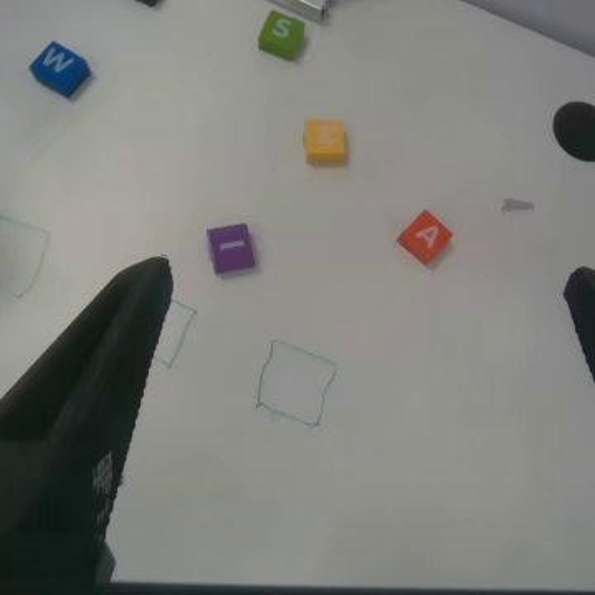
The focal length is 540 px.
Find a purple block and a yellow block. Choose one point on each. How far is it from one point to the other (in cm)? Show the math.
Purple block: pixel (228, 238), depth ~ 38.6 cm
Yellow block: pixel (324, 131), depth ~ 41.7 cm
Offset across the image ~ 11.1 cm
Depth offset = 41.7 - 38.6 = 3.1 cm
Distance = sqrt(offset across the image**2 + depth offset**2) = sqrt(11.1**2 + 3.1**2) = 11.5 cm
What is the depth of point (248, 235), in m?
0.389
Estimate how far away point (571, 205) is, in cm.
45.5
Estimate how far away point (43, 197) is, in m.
0.389
